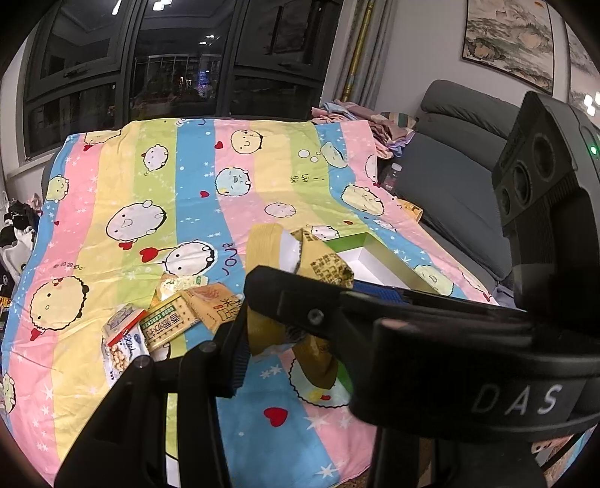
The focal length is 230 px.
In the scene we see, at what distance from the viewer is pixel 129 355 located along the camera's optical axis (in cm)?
19.1

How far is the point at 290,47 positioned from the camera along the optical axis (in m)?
1.05

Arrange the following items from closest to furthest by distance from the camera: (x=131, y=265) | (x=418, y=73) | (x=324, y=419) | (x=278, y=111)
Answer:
(x=324, y=419) → (x=131, y=265) → (x=418, y=73) → (x=278, y=111)

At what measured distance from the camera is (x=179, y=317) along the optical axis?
27.3 centimetres

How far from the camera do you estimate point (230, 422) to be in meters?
0.19

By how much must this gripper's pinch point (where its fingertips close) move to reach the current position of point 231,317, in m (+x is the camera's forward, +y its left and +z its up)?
(0.152, 0.090, -0.059)

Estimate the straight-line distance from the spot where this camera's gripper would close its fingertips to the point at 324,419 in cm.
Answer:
19.2

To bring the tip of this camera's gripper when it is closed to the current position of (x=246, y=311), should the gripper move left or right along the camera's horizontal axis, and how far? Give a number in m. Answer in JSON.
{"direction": "left", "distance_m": 0.023}

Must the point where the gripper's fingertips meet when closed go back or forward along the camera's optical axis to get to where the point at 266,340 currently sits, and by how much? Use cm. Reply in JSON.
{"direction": "back", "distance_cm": 4.2}

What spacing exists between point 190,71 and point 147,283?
1.22 m

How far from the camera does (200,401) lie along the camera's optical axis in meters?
0.05

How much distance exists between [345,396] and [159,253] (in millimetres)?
406

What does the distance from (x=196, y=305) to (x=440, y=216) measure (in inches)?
31.93

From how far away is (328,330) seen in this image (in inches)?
2.47

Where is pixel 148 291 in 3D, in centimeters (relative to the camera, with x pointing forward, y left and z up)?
(31.7, 25.4, -7.7)

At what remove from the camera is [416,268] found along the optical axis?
0.52 metres

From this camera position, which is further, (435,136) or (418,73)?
(418,73)

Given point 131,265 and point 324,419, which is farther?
point 131,265

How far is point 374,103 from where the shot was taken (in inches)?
51.21

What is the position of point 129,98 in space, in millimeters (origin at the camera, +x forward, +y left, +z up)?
(734, 868, 744)

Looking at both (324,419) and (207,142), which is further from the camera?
(207,142)

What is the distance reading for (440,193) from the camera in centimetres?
72.5

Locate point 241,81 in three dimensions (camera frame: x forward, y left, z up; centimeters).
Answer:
(105.2, 34.4, 94.7)

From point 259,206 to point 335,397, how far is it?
48.6 centimetres

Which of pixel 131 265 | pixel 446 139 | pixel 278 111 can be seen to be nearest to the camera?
pixel 131 265

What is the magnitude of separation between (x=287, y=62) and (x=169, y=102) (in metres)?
0.74

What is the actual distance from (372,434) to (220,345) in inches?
10.23
